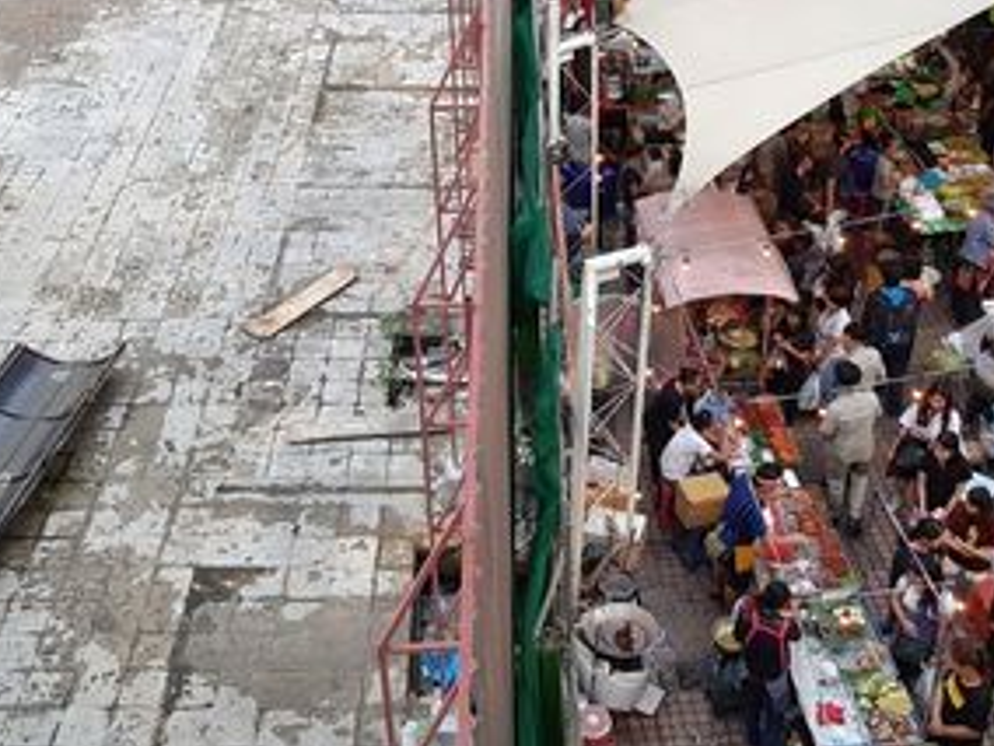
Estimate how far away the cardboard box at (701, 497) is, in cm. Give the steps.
Opposite edges: (701, 473), (701, 528)
True size ≈ 34.2 cm
Size in the image = 528 − 473 = 55 px
Focal length ≈ 1430 px
Distance = focal length × true size ÷ size in the image = 1430 × 34.2 ÷ 55 = 889.2 cm
